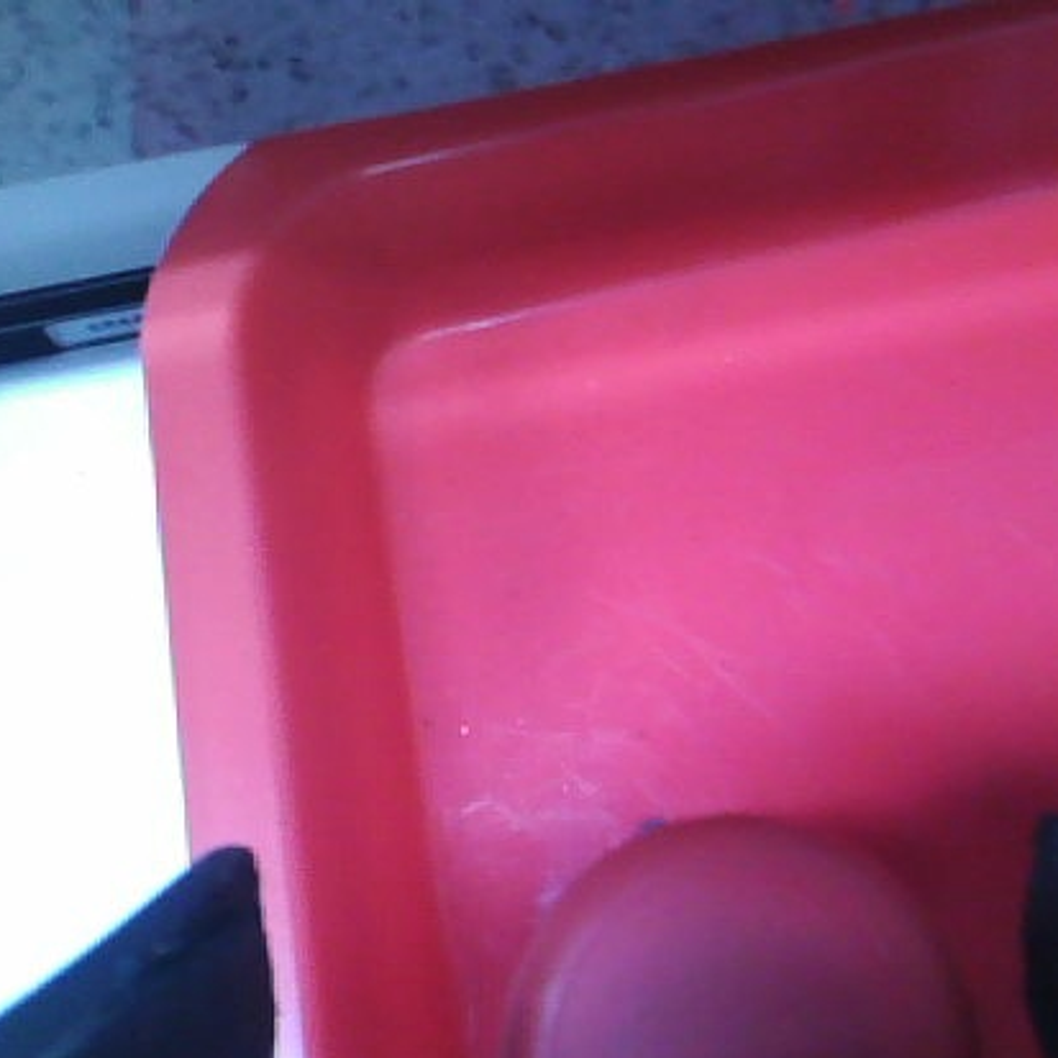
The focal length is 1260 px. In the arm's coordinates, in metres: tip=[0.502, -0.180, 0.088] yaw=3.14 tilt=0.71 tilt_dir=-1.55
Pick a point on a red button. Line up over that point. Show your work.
Red button: pixel (739, 1025)
Where the gripper would land: (668, 932)
Offset right in the picture ≈ 0.006 m
Offset up in the picture ≈ -0.009 m
Picture right, in the arm's axes = (cos(yaw), sin(yaw)) = (cos(3.14), sin(3.14)) = (-1.000, 0.002)
Picture up, in the arm's axes = (-sin(yaw), cos(yaw)) = (-0.002, -1.000)
Move = offset right × picture right + offset up × picture up = 0.006 × (-1.000, 0.002) + (-0.009) × (-0.002, -1.000) = (-0.006, 0.009) m
New position = tip + move = (0.502, -0.180) + (-0.006, 0.009) = (0.496, -0.171) m
Distance to move = √((-0.006)² + 0.009²) = 0.011 m
Already lined up (within 0.02 m)? 0.011 < 0.02, so yes
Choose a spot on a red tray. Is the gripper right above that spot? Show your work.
Red tray: pixel (900, 490)
Where the gripper would land: (668, 932)
Offset right in the picture ≈ 0.036 m
Offset up in the picture ≈ 0.068 m
Picture right, in the arm's axes = (cos(yaw), sin(yaw)) = (cos(3.14), sin(3.14)) = (-1.000, 0.002)
Picture up, in the arm's axes = (-sin(yaw), cos(yaw)) = (-0.002, -1.000)
Move = offset right × picture right + offset up × picture up = 0.036 × (-1.000, 0.002) + 0.068 × (-0.002, -1.000) = (-0.036, -0.068) m
New position = tip + move = (0.502, -0.180) + (-0.036, -0.068) = (0.466, -0.248) m
Distance to move = √((-0.036)² + (-0.068)²) = 0.077 m
Lined up (within 0.02 m)? 0.077 ≥ 0.02, so no
